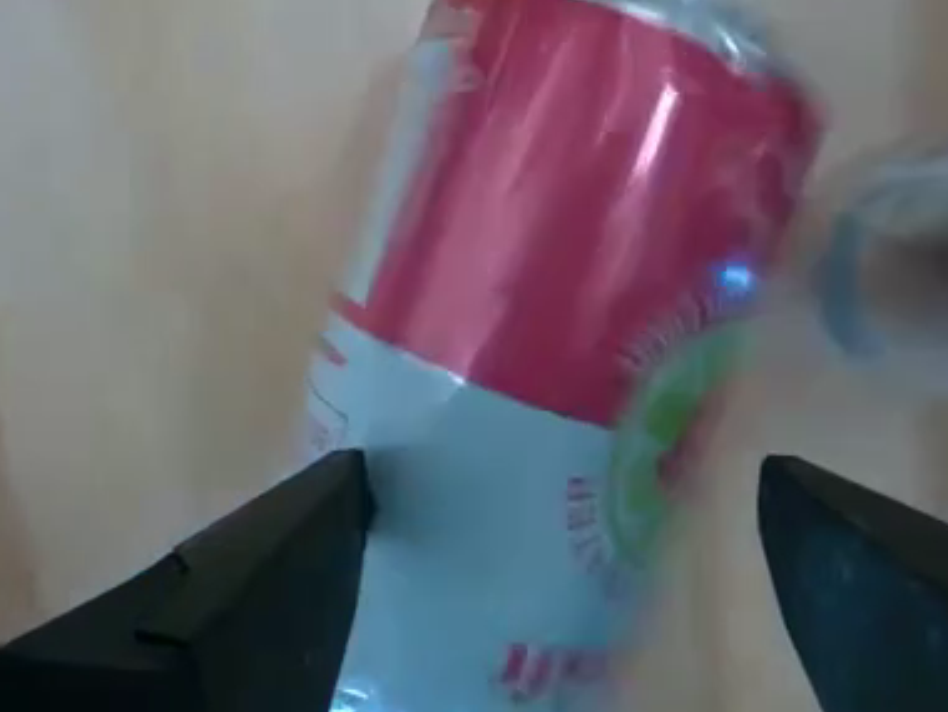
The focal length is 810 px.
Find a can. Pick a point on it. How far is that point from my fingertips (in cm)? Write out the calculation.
Where the fingertips would meet: pixel (569, 490), depth ≈ 11.0 cm
Can: pixel (605, 133), depth ≈ 9.3 cm
Forward = object depth - fingertip depth = 9.3 - 11.0 = -1.7 cm
Right of the fingertips ≈ 0.3 cm
Down from the fingertips ≈ -4.4 cm
Distance = √(forward² + right² + down²) = √((-1.7)² + 0.3² + (-4.4)²) = 4.7 cm
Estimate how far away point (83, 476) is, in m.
0.16
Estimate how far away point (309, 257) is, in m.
0.16
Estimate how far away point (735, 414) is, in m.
0.18
